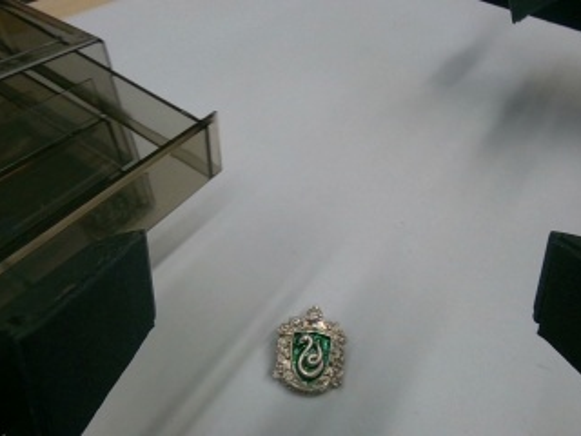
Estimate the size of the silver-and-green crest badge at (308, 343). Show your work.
True span ~ 3.8 cm
Endpoints: (306, 393), (311, 308)
Span in the image = sqrt((311 - 306)**2 + (393 - 308)**2) = 85 px
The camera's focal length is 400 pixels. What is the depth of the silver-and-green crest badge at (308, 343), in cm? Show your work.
Distance = focal length * true span / span in the image = 400 * 3.8 / 85 = 17.9 cm
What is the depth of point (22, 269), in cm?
10.4
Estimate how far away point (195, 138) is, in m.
0.14
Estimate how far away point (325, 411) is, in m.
0.18
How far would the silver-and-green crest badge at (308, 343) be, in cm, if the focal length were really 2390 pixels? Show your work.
Distance = focal length * true span / span in the image = 2390 * 3.8 / 85 = 106.8 cm
